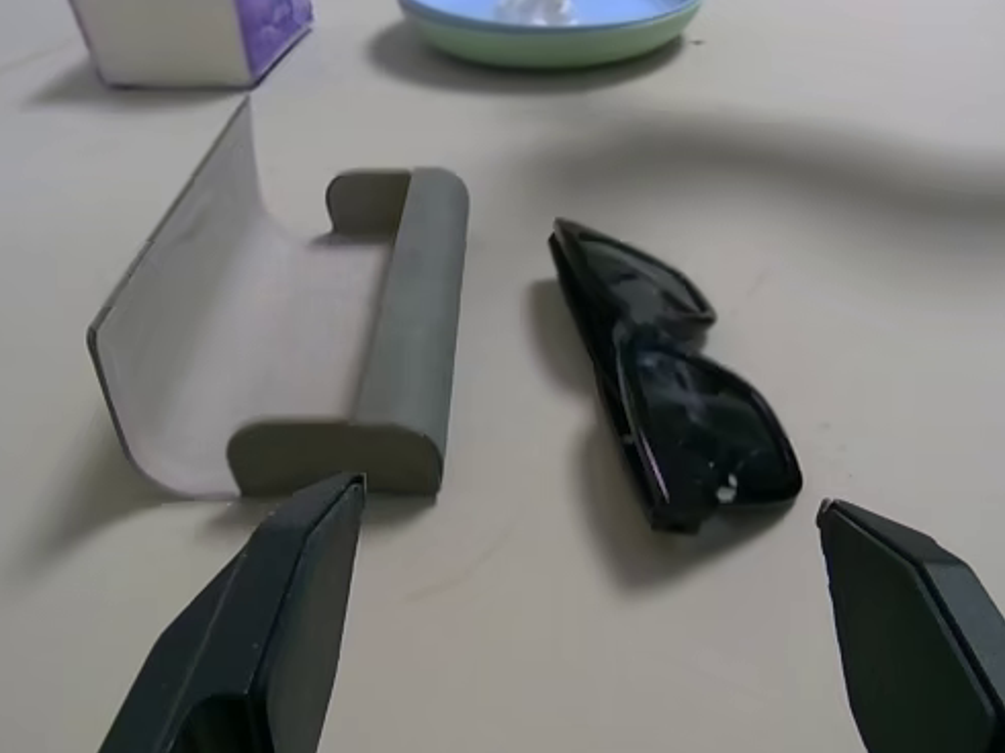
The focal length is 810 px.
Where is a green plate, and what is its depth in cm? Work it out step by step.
Pixel: (553, 48)
Endpoints: (412, 24), (686, 24)
Apparent size = 686 − 412 = 274 px
Real size ≈ 16.2 cm
Depth = focal length × real size ÷ apparent size = 810 × 16.2 ÷ 274 = 47.9 cm
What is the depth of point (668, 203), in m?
0.346
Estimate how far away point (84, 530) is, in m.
0.224
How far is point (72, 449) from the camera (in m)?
0.246
